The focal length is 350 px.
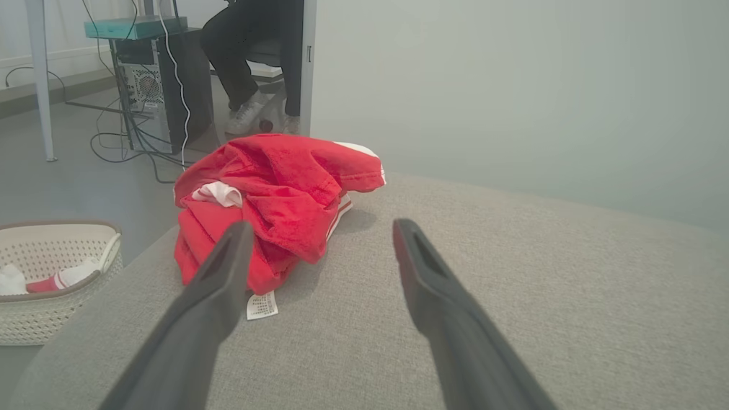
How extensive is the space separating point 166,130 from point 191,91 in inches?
9.15

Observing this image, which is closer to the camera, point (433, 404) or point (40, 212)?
point (433, 404)

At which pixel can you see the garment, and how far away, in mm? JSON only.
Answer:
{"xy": [270, 203], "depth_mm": 284}

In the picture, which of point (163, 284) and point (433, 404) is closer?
point (433, 404)

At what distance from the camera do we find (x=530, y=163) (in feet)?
2.730

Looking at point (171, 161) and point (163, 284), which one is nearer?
point (163, 284)

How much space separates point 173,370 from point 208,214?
10.46 inches

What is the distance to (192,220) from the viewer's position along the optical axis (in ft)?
0.985

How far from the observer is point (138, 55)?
1230 mm

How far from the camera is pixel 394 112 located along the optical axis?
843mm

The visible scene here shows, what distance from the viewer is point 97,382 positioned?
0.229 m

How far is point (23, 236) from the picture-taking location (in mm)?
724

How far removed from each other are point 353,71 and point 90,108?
1716 millimetres

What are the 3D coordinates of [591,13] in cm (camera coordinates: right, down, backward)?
(42.1, -35.7, -68.3)

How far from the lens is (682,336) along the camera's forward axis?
1.011 feet

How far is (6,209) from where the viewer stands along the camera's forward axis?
1070 mm

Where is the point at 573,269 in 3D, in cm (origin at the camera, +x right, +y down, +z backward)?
(20.8, 6.5, -37.1)

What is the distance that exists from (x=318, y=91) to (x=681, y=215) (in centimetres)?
85.3
